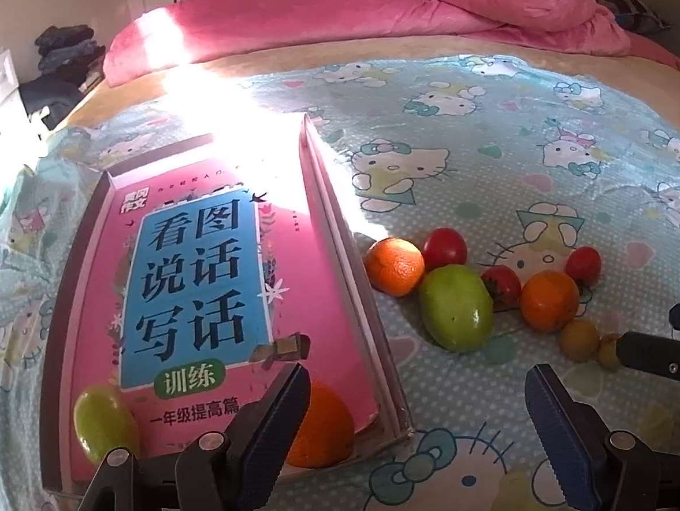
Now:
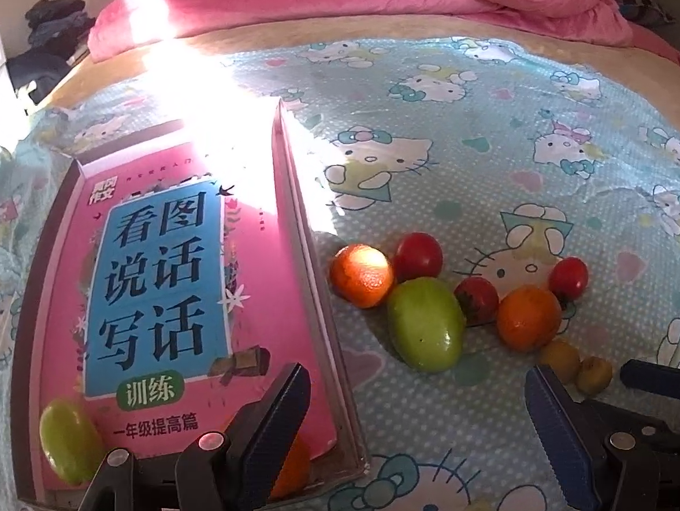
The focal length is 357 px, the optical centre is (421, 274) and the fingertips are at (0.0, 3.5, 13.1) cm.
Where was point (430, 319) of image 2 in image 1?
[460, 298]
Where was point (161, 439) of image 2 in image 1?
[199, 425]
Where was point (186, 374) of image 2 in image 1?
[227, 361]
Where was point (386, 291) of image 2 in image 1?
[418, 279]
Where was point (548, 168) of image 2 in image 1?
[557, 171]
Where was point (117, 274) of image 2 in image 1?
[154, 274]
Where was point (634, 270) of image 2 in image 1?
[643, 258]
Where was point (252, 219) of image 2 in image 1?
[287, 221]
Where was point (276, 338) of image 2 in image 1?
[315, 325]
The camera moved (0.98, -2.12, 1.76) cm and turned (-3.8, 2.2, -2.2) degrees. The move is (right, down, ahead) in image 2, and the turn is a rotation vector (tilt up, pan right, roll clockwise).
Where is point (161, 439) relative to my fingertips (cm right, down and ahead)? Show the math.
In image 1: (199, 425)
Lens distortion: too large to triangulate
Depth ≈ 13.7 cm
Right of the camera ≈ -13.8 cm
Down from the camera ≈ 8.7 cm
From the fingertips = (right, down, depth) - fingertips = (-13.8, 8.7, 13.7) - (0.0, 3.5, 13.1) = (-13.8, 5.2, 0.6) cm
Is that point where the fingertips would close? no
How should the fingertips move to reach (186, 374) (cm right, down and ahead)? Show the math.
In image 1: (227, 361)
Lens distortion: too large to triangulate
Depth ≈ 16.1 cm
Right of the camera ≈ -13.0 cm
Down from the camera ≈ 5.5 cm
From the fingertips = (right, down, depth) - fingertips = (-13.0, 5.5, 16.1) - (0.0, 3.5, 13.1) = (-13.0, 2.0, 3.0) cm
Is that point where the fingertips would close? no
